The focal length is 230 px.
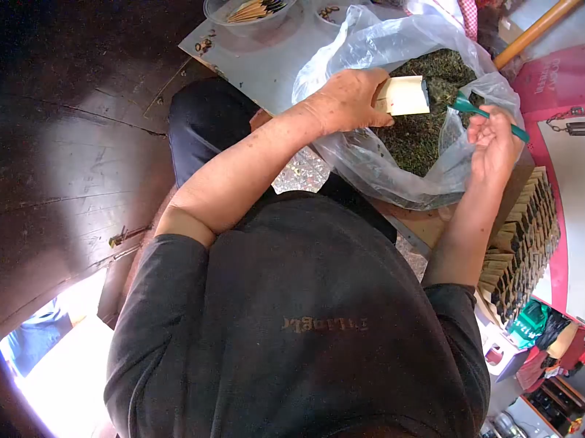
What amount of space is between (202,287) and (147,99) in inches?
20.21

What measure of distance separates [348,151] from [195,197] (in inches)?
7.59

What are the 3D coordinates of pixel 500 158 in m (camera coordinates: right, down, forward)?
(0.237, -0.072, 0.168)

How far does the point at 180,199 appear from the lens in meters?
0.238

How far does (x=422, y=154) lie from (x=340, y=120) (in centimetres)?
17.7

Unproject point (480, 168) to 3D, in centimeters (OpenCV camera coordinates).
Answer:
(23.6, -6.5, 20.5)

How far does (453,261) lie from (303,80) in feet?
1.082

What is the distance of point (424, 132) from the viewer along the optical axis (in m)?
0.322

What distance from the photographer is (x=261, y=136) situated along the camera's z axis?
0.228 meters

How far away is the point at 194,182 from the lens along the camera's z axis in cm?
23.7

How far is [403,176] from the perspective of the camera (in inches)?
10.73

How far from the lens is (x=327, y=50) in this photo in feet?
0.788

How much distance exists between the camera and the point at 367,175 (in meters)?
0.273

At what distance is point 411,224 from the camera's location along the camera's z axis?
36.9 centimetres

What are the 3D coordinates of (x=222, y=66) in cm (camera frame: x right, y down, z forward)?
(-13.8, -27.6, 32.8)

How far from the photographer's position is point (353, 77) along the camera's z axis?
0.212 meters

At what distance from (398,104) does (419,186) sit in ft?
0.393

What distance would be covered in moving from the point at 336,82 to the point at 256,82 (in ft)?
0.600

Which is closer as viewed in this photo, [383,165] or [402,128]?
[383,165]
